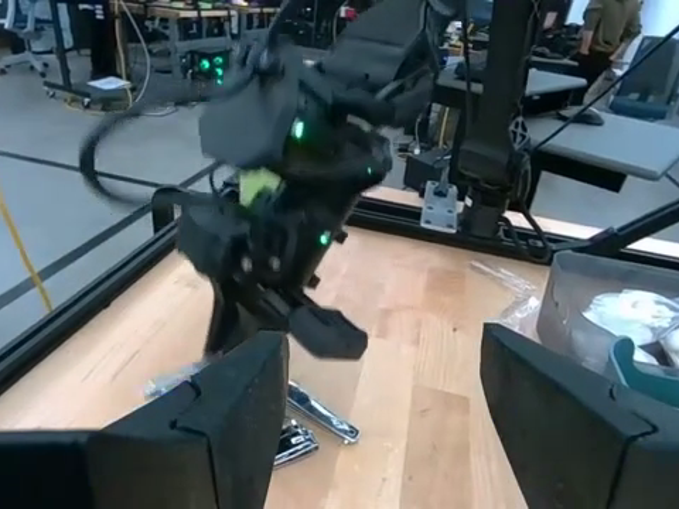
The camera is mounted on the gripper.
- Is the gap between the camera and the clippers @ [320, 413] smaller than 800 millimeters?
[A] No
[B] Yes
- [B] Yes
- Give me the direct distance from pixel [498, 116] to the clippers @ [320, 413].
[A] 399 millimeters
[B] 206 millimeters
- [A] 399 millimeters
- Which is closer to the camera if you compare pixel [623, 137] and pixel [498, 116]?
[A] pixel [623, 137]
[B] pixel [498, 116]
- [B] pixel [498, 116]
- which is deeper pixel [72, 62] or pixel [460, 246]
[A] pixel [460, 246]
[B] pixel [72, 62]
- [B] pixel [72, 62]
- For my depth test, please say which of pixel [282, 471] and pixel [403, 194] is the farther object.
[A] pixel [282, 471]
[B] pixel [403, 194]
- [B] pixel [403, 194]
